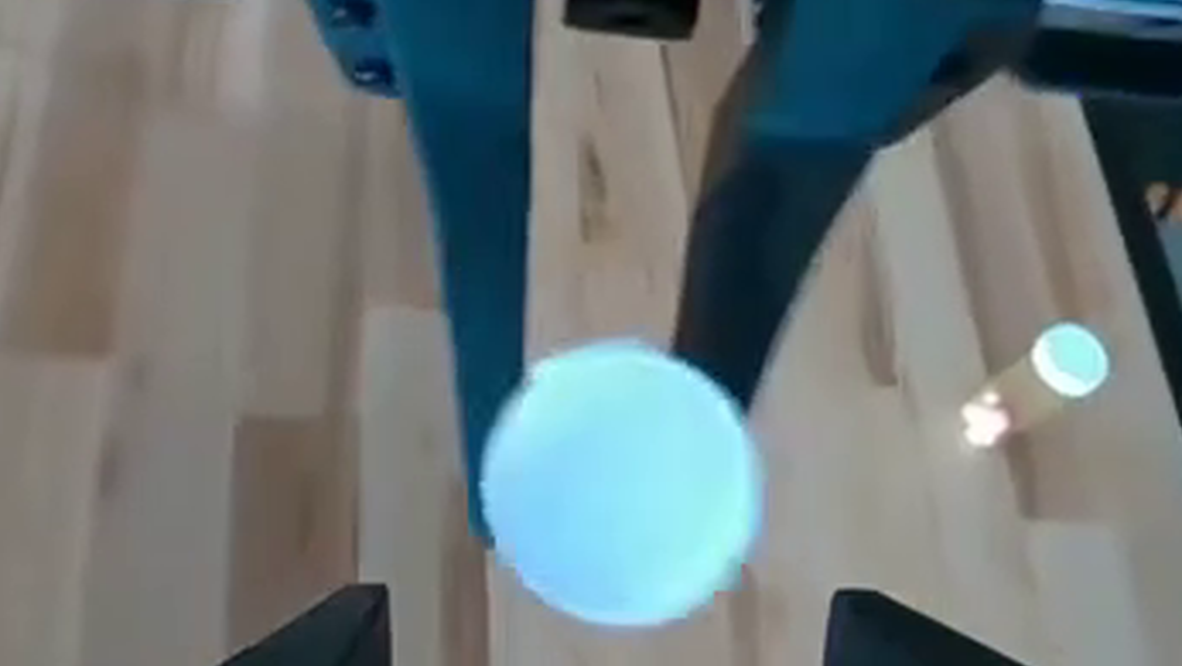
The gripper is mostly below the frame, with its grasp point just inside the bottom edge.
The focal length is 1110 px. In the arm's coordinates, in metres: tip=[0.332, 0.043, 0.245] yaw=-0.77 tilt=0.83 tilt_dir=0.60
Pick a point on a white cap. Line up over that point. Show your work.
White cap: at (626, 473)
Where the gripper would land: (632, 642)
Error right in the picture ≈ -0.004 m
Error up in the picture ≈ 0.011 m
Picture right, in the arm's axes = (cos(yaw), sin(yaw)) = (cos(-0.77), sin(-0.77)) = (0.718, -0.696)
Picture up, in the arm's axes = (-sin(yaw), cos(yaw)) = (0.696, 0.718)
Move = error right × picture right + error up × picture up = -0.004 × (0.718, -0.696) + 0.011 × (0.696, 0.718) = (0.005, 0.011) m
New position = tip + move = (0.332, 0.043) + (0.005, 0.011) = (0.337, 0.054) m
Distance to move = √(0.005² + 0.011²) = 0.012 m
Lined up to begin with (within 0.02 m)? 0.012 < 0.02, so yes
